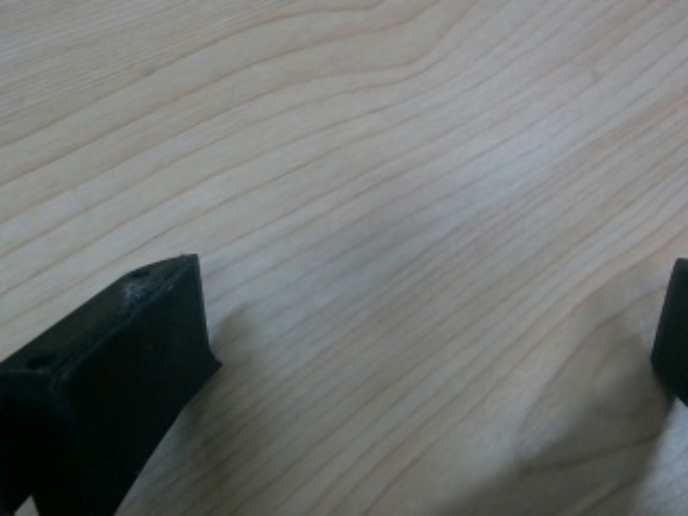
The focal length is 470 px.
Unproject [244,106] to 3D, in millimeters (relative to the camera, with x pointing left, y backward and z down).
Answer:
(26, -127, -40)

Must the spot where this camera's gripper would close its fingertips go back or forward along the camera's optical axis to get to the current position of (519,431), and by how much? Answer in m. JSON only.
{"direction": "back", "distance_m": 0.024}

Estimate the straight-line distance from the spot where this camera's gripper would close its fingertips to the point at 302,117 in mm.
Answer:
55

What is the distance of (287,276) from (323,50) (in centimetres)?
6.8

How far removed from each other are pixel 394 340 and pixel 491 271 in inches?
1.05

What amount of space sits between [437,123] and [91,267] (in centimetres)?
9.0

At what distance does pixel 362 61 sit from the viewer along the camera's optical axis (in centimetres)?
13.0

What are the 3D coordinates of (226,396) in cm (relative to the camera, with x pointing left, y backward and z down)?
(2.3, -9.6, 2.8)

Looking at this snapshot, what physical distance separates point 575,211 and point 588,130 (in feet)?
0.082

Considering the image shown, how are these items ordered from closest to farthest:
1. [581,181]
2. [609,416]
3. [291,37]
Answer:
[609,416] → [581,181] → [291,37]

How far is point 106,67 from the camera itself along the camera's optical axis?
13.6 centimetres

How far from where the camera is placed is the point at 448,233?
0.350 feet

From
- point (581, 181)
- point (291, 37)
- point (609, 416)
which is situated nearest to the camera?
point (609, 416)

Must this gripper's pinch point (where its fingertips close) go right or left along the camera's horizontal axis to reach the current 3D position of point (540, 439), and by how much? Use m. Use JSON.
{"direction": "right", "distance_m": 0.018}

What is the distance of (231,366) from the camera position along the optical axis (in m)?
0.099

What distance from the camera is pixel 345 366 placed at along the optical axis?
97 mm

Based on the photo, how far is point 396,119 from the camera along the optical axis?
0.121m

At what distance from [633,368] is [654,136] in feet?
0.203

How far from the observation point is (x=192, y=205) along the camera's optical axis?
0.378 ft

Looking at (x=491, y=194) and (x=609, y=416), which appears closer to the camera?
(x=609, y=416)

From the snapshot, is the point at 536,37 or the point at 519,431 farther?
the point at 536,37

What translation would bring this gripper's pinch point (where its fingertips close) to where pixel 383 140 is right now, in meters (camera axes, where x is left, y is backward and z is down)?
(0.010, -0.006, -0.037)

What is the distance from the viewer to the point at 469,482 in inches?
3.37

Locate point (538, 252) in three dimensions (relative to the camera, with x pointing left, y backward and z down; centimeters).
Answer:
(-4.4, -10.3, -0.1)

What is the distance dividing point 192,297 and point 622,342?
0.086m

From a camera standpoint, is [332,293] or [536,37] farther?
[536,37]

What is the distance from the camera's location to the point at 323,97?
0.412ft
